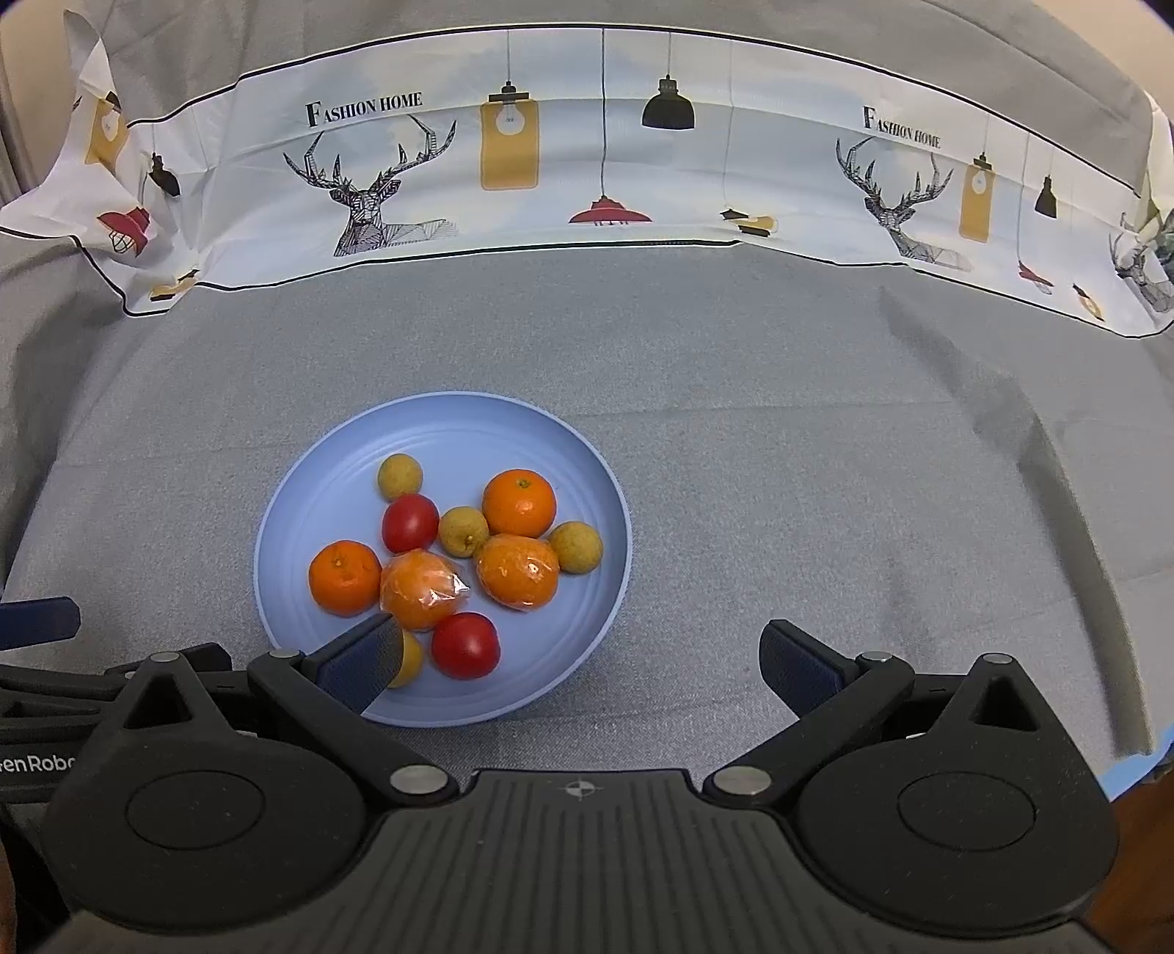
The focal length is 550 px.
Pushing the grey cloth at pixel column 923, row 468 leftward: does that bring it nearer the image centre?
=> Yes
Should a rope on the grey cloth at pixel column 923, row 468 be pulled rightwards to centre it in the frame?
=> No
